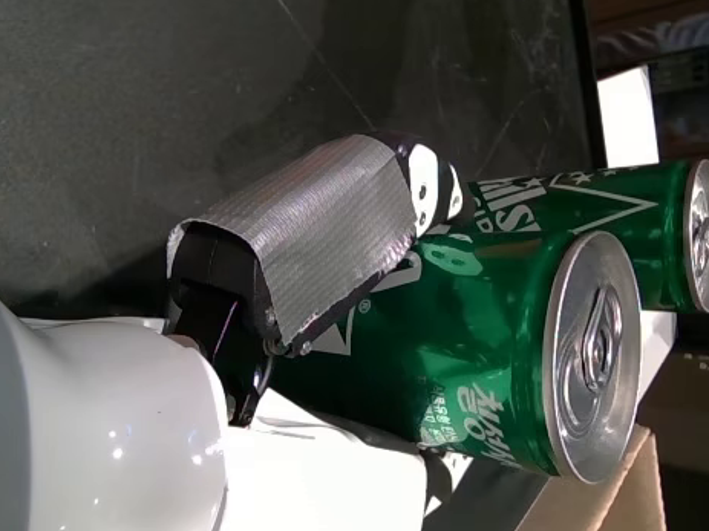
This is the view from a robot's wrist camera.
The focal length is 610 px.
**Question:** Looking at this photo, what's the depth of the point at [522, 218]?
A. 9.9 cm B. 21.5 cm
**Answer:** B.

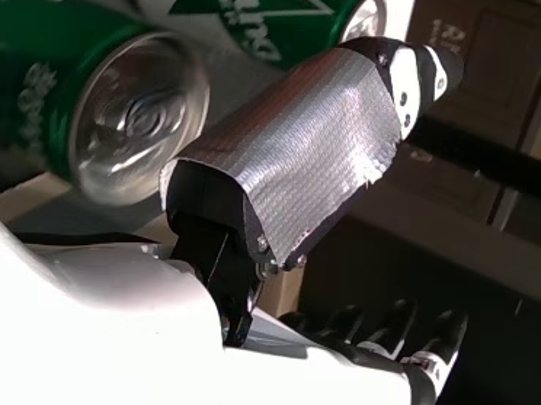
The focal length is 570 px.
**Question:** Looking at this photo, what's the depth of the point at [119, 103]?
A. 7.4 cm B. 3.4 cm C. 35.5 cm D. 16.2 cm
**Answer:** D.

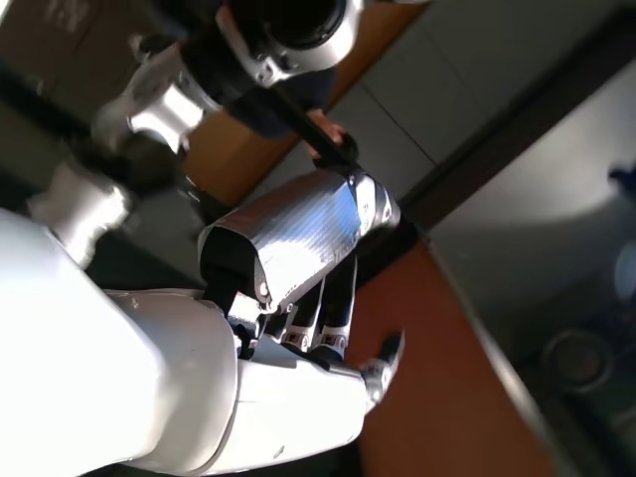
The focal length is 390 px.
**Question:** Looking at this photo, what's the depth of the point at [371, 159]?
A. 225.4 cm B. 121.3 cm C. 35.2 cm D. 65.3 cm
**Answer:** A.

